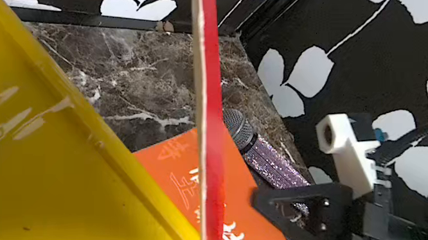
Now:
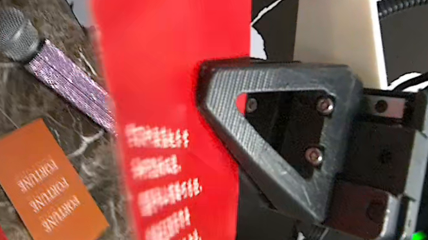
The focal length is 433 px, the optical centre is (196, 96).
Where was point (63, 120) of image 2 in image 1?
hidden
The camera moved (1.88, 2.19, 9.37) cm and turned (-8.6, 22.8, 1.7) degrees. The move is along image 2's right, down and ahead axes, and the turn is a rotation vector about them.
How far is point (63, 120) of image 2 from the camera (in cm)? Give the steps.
Same point in image 1: hidden, so can't triangulate
Depth ≈ 53.5 cm
